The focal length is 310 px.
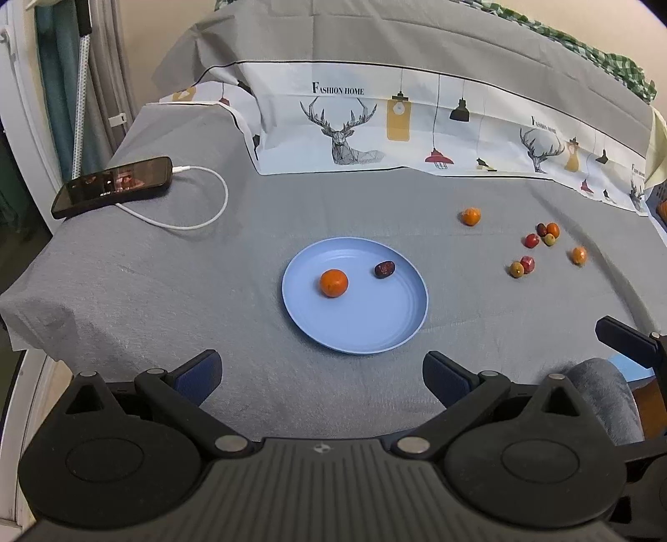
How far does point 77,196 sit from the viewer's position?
276 mm

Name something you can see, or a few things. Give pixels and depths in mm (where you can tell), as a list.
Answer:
- white charging cable (200, 226)
- orange fruit (334, 282): 411 mm
- printed cloth (417, 134): 714 mm
- dark red date (384, 269): 447 mm
- phone (113, 186): 293 mm
- blue plate (375, 329): 396 mm

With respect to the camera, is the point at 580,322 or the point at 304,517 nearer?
the point at 304,517

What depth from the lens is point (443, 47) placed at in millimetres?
564

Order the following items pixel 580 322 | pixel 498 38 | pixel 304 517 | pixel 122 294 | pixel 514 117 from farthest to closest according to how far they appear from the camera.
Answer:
pixel 514 117 → pixel 498 38 → pixel 580 322 → pixel 122 294 → pixel 304 517

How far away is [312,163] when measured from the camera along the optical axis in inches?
25.98

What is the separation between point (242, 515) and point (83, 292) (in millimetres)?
276

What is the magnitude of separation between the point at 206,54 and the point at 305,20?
252mm

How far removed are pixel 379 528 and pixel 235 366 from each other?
0.28m

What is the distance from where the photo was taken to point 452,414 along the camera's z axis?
7.1cm

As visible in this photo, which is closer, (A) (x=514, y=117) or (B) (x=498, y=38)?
(B) (x=498, y=38)

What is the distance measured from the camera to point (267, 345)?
1.172 ft

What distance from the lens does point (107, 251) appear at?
254 millimetres

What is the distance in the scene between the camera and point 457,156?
71.8cm

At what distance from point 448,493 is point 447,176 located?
0.74 m

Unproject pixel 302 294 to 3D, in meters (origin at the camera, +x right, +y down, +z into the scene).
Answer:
(-0.030, 0.022, 0.419)

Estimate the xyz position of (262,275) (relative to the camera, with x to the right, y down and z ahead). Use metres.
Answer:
(-0.086, -0.003, 0.425)

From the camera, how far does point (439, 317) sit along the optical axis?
0.42m
